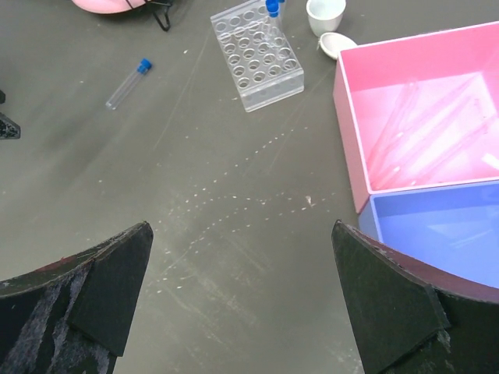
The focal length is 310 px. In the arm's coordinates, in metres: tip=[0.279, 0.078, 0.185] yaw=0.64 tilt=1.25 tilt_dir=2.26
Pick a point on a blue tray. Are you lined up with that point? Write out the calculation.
Blue tray: at (442, 226)
Going straight down, the gripper lands at: (272, 271)
Offset right in the image ≈ 0.165 m
Offset up in the image ≈ 0.038 m
Image right, in the arm's axes = (cos(yaw), sin(yaw)) = (cos(0.64), sin(0.64)) = (0.802, 0.597)
Image up, in the arm's axes = (-sin(yaw), cos(yaw)) = (-0.597, 0.802)
Move = offset right × image right + offset up × image up = 0.165 × (0.802, 0.597) + 0.038 × (-0.597, 0.802) = (0.110, 0.129) m
Goal = tip + move = (0.279, 0.078) + (0.110, 0.129) = (0.389, 0.207) m
Distance to move = √(0.110² + 0.129²) = 0.170 m
Lined up (within 0.02 m)? 0.170 ≥ 0.02, so no
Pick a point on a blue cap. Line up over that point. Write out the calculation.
Blue cap: at (146, 65)
Going straight down, the gripper lands at: (272, 271)
Offset right in the image ≈ -0.164 m
Offset up in the image ≈ 0.275 m
Image right, in the arm's axes = (cos(yaw), sin(yaw)) = (cos(0.64), sin(0.64)) = (0.802, 0.597)
Image up, in the arm's axes = (-sin(yaw), cos(yaw)) = (-0.597, 0.802)
Move = offset right × image right + offset up × image up = -0.164 × (0.802, 0.597) + 0.275 × (-0.597, 0.802) = (-0.296, 0.123) m
Goal = tip + move = (0.279, 0.078) + (-0.296, 0.123) = (-0.017, 0.201) m
Distance to move = √((-0.296)² + 0.123²) = 0.321 m
Lined up already (within 0.02 m)? 0.321 ≥ 0.02, so no
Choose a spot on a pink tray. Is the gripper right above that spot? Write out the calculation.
Pink tray: at (416, 97)
Going straight down, the gripper lands at: (272, 271)
Offset right in the image ≈ 0.168 m
Offset up in the image ≈ 0.183 m
Image right, in the arm's axes = (cos(yaw), sin(yaw)) = (cos(0.64), sin(0.64)) = (0.802, 0.597)
Image up, in the arm's axes = (-sin(yaw), cos(yaw)) = (-0.597, 0.802)
Move = offset right × image right + offset up × image up = 0.168 × (0.802, 0.597) + 0.183 × (-0.597, 0.802) = (0.025, 0.247) m
Goal = tip + move = (0.279, 0.078) + (0.025, 0.247) = (0.304, 0.325) m
Distance to move = √(0.025² + 0.247²) = 0.248 m
Lined up (within 0.02 m)? 0.248 ≥ 0.02, so no
